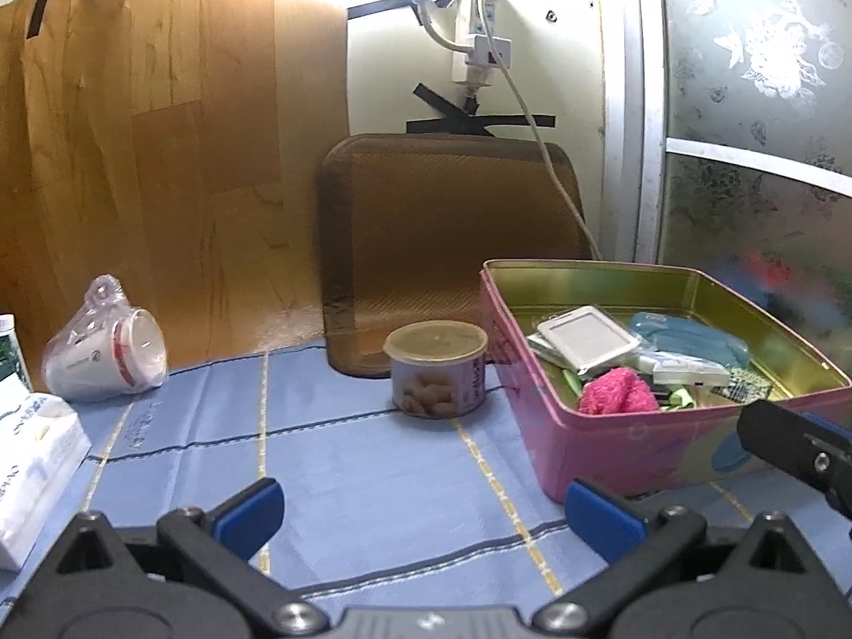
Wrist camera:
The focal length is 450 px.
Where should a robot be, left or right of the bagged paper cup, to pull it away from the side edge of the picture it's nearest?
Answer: Right
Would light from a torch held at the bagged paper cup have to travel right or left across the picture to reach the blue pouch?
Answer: Right
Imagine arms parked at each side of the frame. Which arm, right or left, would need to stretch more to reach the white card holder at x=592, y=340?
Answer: Left
